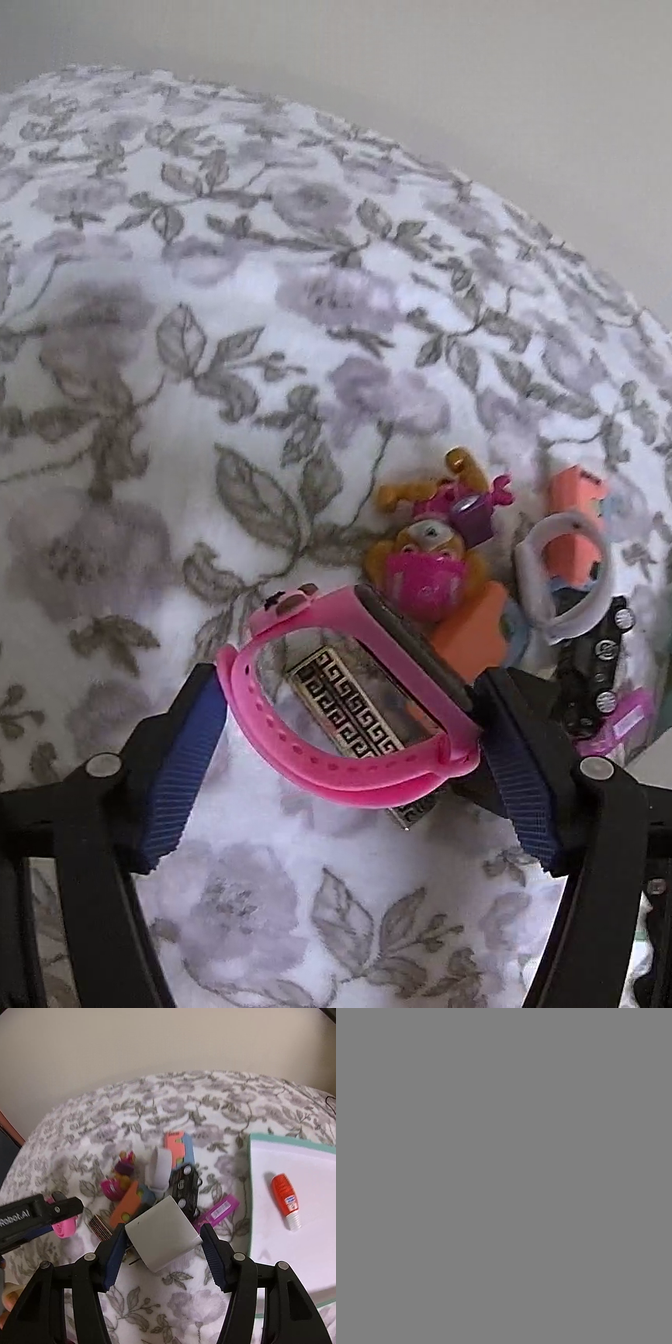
[request] If I'm looking through this camera, how far away is pixel (112, 1224)?
[reply] 18.7 centimeters
[request] Please report the distance between the lens and the white charger located at (163, 1235).
[reply] 9.9 centimeters
[request] Guess how far pixel (91, 1122) is from the lens.
[reply] 37.7 centimeters
[request] If I'm looking through this camera, how far away is pixel (218, 1054)?
[reply] 35.0 centimeters
[request] How much is the distance from the white charger located at (163, 1235) to pixel (218, 1054)?
[reply] 49.7 centimeters
[request] For this image, determine the depth of pixel (47, 1125).
[reply] 50.6 centimeters
[request] Can you see whether pixel (162, 1134) or pixel (104, 1134) is farther from the camera?
[reply] Pixel (104, 1134)
[request] Say the depth of pixel (194, 1147).
[reply] 24.7 centimeters
